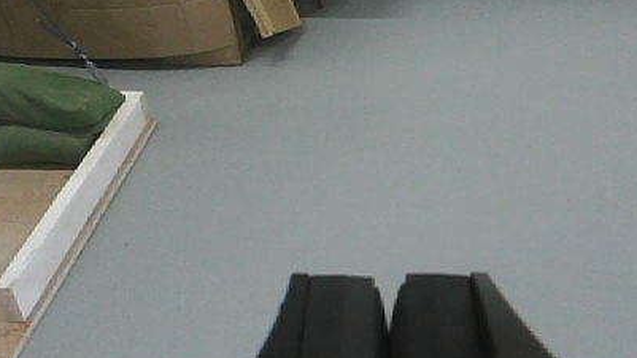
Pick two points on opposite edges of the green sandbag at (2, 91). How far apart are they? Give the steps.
Physical size: about 13.2 cm
Edge pixels: (1, 121), (4, 63)
Size in the image = sqrt((4 - 1)^2 + (121 - 63)^2) = 58 px
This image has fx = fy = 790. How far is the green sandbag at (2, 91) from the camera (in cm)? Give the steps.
Depth = focal length * physical size / size in the image = 790 * 13.2 / 58 = 179.8 cm
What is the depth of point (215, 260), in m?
1.483
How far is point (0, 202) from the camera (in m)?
1.626
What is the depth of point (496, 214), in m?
1.580
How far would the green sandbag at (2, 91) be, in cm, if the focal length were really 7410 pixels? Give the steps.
Depth = focal length * physical size / size in the image = 7410 * 13.2 / 58 = 1686.4 cm
